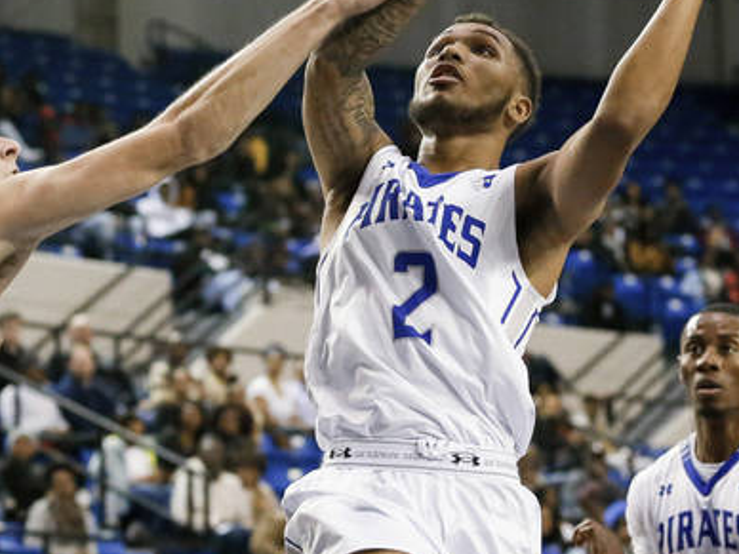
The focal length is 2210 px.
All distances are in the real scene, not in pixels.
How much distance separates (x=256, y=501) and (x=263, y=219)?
29.4 ft

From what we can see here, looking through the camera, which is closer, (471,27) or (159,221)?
(471,27)

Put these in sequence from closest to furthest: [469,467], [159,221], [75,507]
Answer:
[469,467] → [75,507] → [159,221]

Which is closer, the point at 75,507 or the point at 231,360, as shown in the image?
the point at 75,507

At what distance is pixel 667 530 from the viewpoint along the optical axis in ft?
21.3

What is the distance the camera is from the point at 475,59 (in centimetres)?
509

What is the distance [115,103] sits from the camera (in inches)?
1041

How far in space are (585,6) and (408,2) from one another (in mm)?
28827

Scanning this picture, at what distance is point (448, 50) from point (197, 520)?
11166mm

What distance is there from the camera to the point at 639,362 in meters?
24.8

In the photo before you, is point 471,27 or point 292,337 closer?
point 471,27

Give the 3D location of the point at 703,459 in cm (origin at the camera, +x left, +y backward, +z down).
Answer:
(-99, -655, 54)

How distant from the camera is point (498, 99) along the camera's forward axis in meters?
5.08

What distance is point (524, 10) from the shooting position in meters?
33.1

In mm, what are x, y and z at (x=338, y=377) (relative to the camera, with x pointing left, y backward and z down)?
(68, -4792, 219)

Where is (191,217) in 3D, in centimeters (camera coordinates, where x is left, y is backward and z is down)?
(189, -2350, -62)

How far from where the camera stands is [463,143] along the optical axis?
508 centimetres

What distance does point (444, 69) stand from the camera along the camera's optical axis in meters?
5.06

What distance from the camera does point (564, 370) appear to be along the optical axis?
79.8 ft

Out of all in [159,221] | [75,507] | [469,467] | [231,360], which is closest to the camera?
[469,467]

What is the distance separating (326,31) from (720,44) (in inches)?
1194

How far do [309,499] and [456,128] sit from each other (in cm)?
98

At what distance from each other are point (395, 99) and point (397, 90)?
0.80 meters
